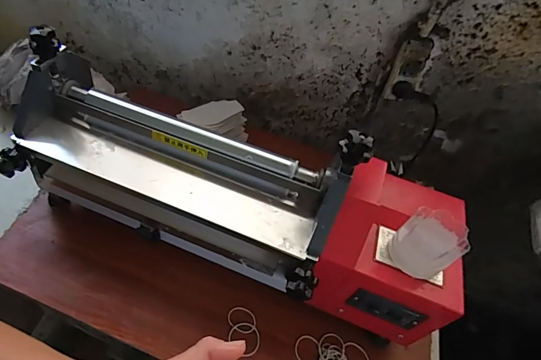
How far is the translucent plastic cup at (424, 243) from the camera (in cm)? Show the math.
Edges: (455, 218), (402, 271)
Physical size ≈ 10.5 cm
Apparent size = √((455 - 402)² + (271 - 218)²) = 75 px
Focal length ≈ 360 px
Distance from the camera = focal length · physical size / apparent size = 360 · 10.5 / 75 = 50.4 cm
